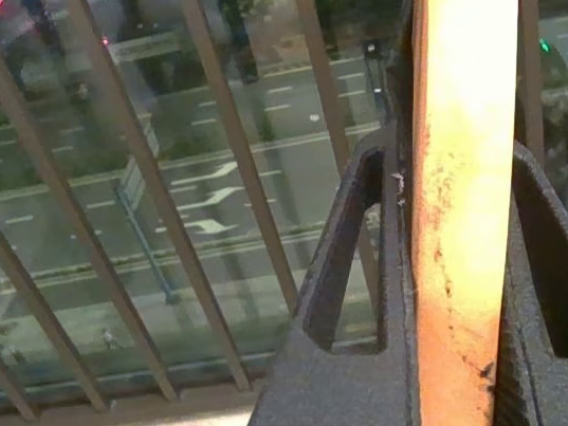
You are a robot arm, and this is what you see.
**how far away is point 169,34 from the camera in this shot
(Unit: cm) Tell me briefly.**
Point 169,34 has a depth from the camera of 81.7 centimetres.

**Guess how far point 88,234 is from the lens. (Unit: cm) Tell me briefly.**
Point 88,234 sits 100.1 centimetres from the camera.

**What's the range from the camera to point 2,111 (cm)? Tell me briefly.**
Relative to the camera, point 2,111 sits at a depth of 90.1 centimetres.

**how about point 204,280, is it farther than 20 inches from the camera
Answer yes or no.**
yes

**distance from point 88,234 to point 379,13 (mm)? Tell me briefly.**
The Euclidean distance from point 88,234 to point 379,13 measures 508 millimetres.

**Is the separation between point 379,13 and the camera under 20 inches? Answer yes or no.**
no

